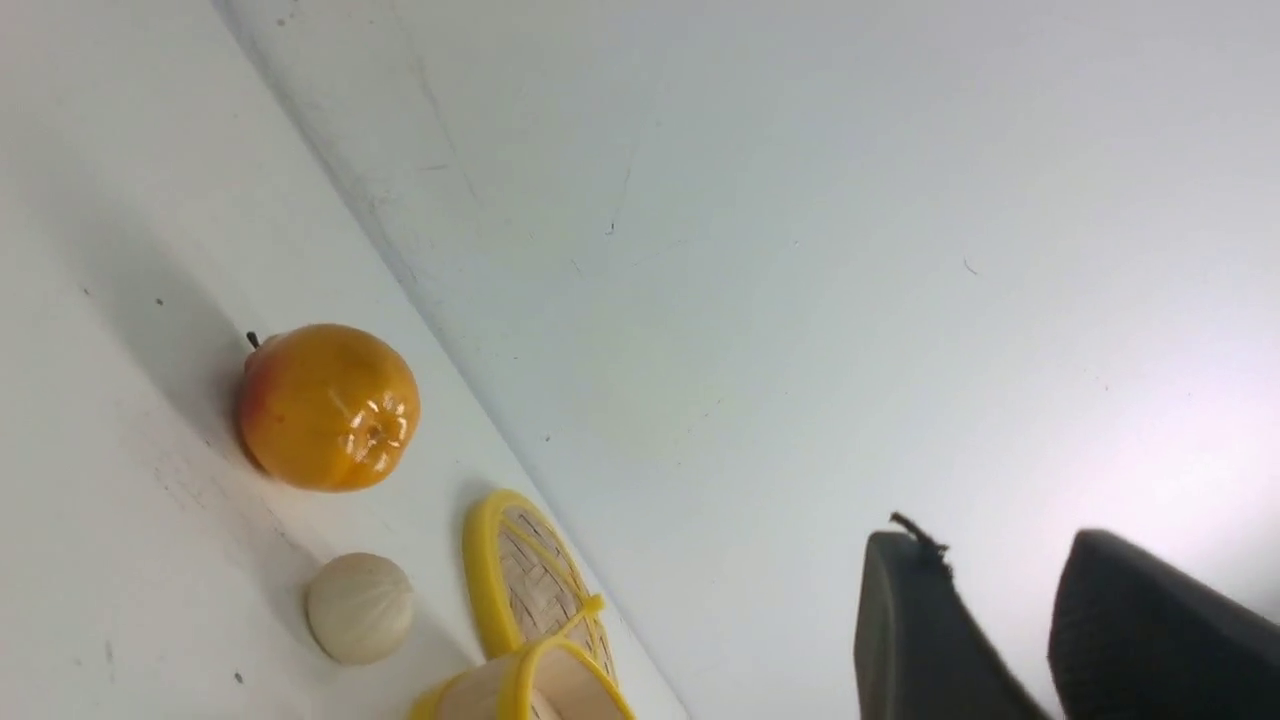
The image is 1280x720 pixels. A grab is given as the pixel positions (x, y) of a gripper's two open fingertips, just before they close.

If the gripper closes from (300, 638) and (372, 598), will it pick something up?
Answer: Yes

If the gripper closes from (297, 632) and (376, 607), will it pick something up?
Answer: Yes

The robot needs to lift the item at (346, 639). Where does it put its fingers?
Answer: [[301, 530], [374, 711]]

